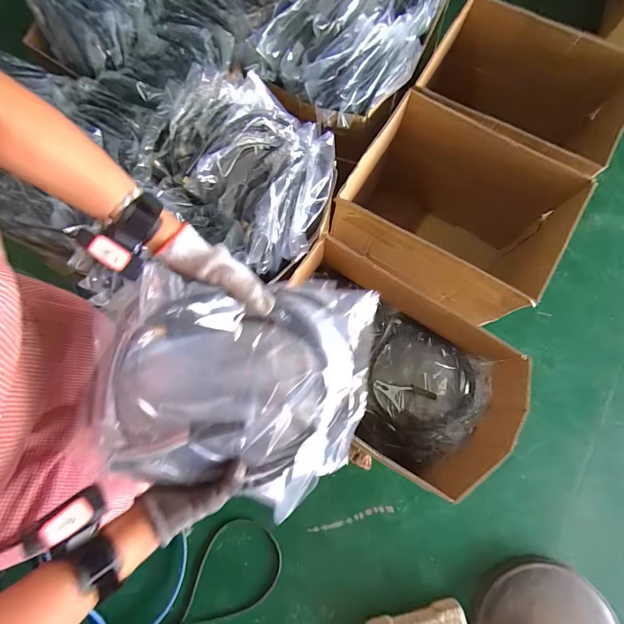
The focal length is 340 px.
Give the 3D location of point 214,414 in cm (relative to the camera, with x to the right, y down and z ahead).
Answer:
(-11.2, 11.8, 38.9)

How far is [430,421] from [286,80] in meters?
0.846

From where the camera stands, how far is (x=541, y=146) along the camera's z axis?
0.763 m

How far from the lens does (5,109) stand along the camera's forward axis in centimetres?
26.6

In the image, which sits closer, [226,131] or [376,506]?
[226,131]

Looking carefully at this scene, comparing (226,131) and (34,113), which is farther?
(226,131)

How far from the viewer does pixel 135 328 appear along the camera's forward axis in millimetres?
355

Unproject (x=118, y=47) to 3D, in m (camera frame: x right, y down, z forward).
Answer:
(-0.447, -0.610, 0.778)

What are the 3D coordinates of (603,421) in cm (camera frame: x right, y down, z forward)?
(92.5, 34.8, 107.1)

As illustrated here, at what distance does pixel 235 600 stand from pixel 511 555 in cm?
85.3

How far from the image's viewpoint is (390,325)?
845 millimetres

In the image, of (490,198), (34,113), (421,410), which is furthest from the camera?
(490,198)

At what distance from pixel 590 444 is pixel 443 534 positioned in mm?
526

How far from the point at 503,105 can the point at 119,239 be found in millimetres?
1209

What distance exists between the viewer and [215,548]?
1.026 meters

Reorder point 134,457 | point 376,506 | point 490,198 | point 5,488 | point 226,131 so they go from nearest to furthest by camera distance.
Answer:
point 134,457, point 5,488, point 226,131, point 490,198, point 376,506

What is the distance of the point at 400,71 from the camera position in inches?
28.84

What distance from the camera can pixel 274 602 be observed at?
100.4cm

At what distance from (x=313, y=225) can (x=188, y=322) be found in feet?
1.478

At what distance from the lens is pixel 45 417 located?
0.468 m

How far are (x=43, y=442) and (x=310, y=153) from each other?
625mm

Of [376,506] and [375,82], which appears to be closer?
[375,82]

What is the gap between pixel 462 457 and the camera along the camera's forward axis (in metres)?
0.689
